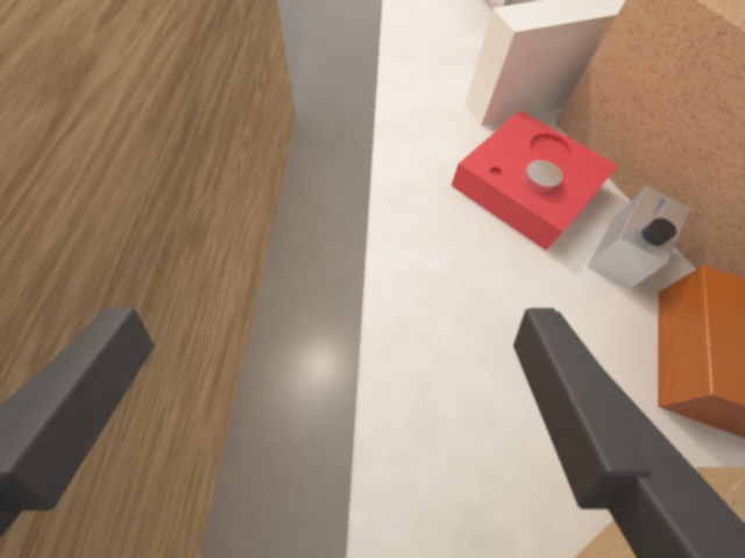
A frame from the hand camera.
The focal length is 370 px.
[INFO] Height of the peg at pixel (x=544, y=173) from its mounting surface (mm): 12
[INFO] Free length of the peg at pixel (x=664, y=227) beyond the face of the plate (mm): 12
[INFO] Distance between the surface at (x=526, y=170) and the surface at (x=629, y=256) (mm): 112
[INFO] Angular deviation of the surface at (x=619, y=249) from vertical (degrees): 0
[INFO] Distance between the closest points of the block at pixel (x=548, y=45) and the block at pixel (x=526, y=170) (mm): 21
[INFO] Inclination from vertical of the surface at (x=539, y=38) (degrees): 0
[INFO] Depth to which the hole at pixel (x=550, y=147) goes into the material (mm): 6
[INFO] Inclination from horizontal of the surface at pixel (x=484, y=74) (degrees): 90
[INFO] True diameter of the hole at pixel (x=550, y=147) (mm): 41
